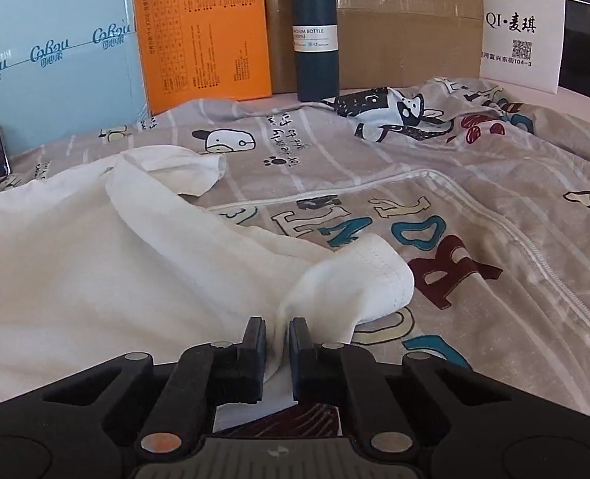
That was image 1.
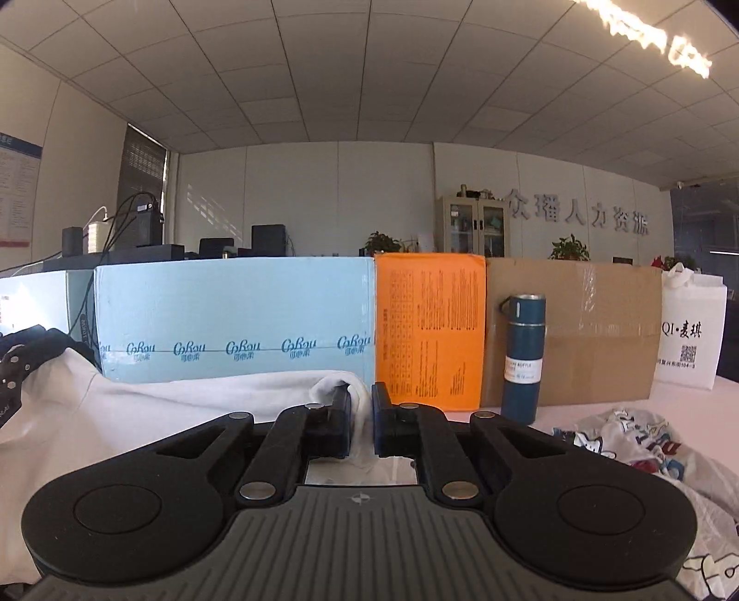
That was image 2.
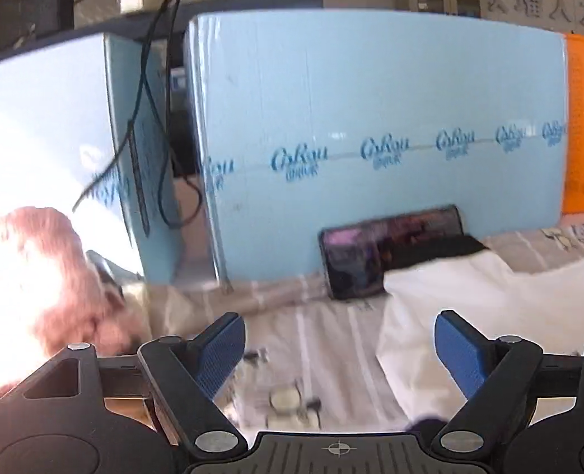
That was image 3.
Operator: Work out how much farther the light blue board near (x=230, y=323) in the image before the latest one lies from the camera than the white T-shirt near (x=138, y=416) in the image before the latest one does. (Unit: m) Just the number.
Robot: 0.338
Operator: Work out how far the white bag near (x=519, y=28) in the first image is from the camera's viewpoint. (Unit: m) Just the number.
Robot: 0.626
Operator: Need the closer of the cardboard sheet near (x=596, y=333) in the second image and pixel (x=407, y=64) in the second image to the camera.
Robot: cardboard sheet near (x=596, y=333) in the second image
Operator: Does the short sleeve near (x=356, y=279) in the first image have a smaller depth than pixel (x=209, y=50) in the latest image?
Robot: yes
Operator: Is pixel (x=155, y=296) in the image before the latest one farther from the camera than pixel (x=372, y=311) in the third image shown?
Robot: yes
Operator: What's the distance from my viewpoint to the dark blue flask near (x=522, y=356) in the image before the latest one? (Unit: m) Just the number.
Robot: 0.496
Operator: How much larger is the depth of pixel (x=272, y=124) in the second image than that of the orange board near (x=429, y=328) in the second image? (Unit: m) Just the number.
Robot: 2.734
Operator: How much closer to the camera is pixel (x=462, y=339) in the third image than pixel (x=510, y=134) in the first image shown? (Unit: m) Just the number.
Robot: 0.216
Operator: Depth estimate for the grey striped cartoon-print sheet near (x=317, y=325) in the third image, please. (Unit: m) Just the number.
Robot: 0.331
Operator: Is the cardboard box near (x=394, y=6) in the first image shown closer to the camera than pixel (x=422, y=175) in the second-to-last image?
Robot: yes
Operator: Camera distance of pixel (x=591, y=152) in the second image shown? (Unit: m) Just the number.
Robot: 3.361
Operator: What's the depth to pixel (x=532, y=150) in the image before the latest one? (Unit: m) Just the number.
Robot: 3.717
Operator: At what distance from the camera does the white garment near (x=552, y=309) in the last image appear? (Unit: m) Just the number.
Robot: 0.282
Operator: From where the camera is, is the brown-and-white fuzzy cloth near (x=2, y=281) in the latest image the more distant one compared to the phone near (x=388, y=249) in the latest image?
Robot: no
